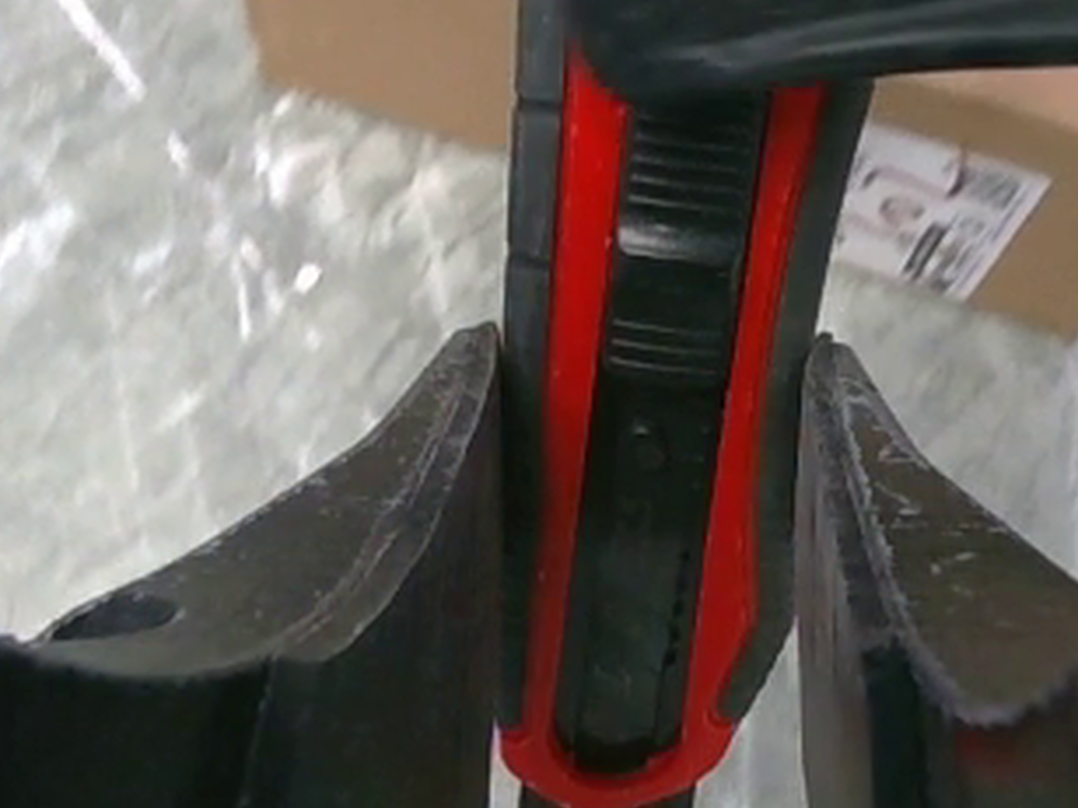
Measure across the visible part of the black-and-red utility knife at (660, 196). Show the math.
Actual size: about 3.1 cm
Opposite edges: (511, 190), (836, 205)
Size in the image = sqrt((836 - 511)^2 + (205 - 190)^2) = 325 px
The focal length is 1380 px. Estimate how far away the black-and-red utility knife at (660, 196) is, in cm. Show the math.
Depth = focal length * actual size / size in the image = 1380 * 3.1 / 325 = 13.2 cm
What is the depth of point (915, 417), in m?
0.402
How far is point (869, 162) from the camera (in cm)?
36.5
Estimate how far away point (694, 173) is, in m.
0.128
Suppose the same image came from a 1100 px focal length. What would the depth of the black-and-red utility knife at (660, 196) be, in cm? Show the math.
Depth = focal length * actual size / size in the image = 1100 * 3.1 / 325 = 10.5 cm
